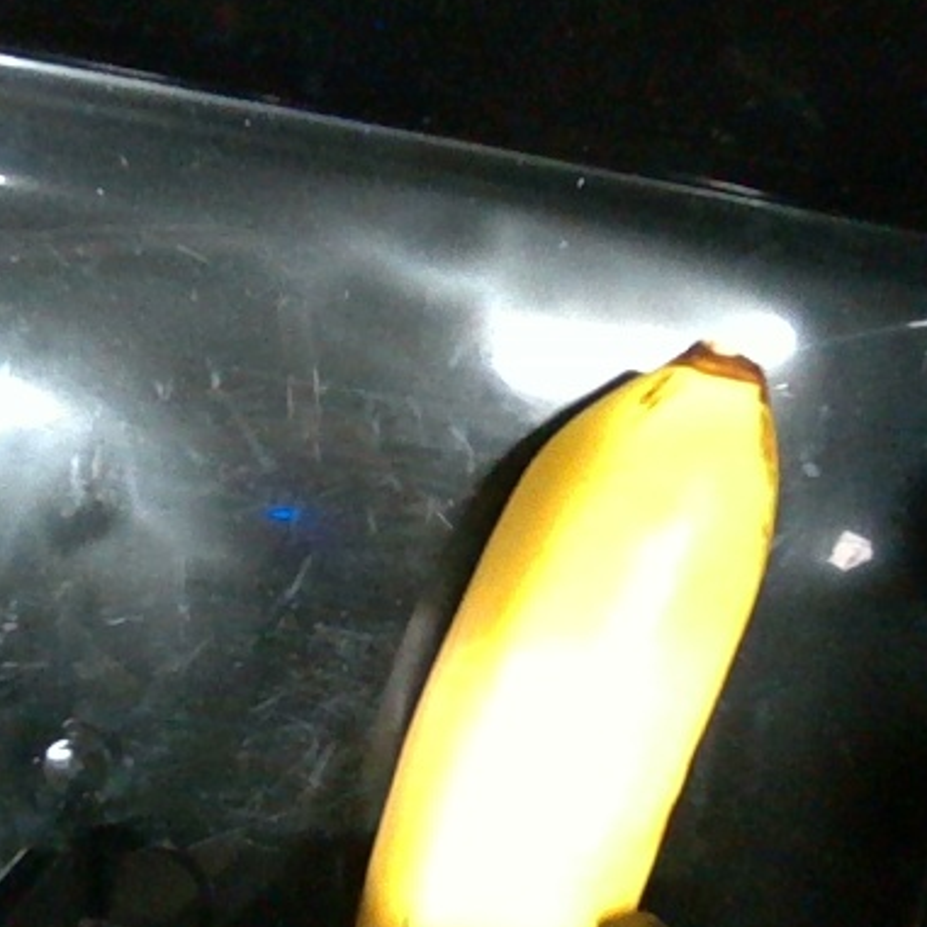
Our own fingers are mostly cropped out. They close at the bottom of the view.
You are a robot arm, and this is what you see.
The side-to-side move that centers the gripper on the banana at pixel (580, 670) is 3 cm right.
